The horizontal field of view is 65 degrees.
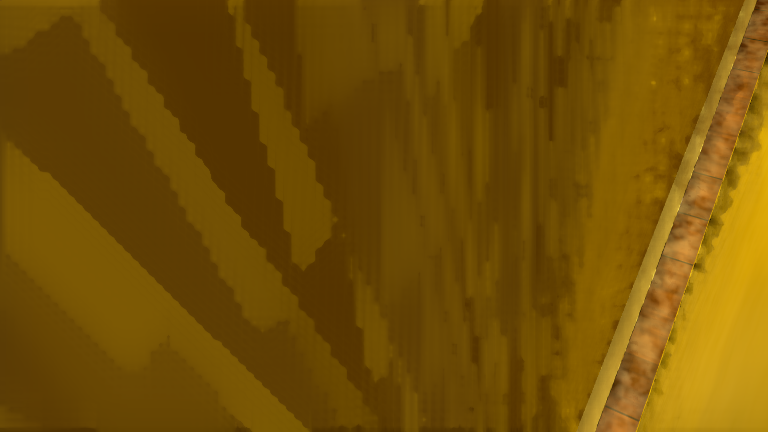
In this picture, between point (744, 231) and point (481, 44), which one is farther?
point (744, 231)

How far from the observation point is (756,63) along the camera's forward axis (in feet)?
5.474

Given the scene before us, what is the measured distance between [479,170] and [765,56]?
75.11 inches

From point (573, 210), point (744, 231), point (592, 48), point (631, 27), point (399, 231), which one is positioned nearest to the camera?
point (399, 231)

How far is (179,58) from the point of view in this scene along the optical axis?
51 millimetres

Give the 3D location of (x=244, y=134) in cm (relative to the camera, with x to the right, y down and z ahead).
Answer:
(-1.4, -0.8, 6.1)

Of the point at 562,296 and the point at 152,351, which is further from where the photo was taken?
the point at 562,296

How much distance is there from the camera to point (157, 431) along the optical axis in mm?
64

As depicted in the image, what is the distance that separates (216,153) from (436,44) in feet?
0.151

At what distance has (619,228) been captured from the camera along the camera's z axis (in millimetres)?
497

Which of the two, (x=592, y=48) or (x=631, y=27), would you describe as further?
(x=631, y=27)

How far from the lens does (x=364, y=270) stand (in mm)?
96

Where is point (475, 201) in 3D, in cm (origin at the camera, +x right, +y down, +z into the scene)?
(2.0, -0.3, 13.5)

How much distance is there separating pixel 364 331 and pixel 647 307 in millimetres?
1379

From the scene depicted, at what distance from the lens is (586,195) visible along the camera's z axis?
0.910 ft

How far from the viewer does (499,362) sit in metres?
0.223

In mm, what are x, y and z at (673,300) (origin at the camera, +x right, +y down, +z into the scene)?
(637, 186, 1338)

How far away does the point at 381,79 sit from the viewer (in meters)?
0.081

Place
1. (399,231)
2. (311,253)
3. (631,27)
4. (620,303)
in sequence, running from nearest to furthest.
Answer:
(311,253) < (399,231) < (631,27) < (620,303)

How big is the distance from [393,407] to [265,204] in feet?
0.256

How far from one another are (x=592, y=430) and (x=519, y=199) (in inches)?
43.47

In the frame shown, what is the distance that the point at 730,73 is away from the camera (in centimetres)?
166.6
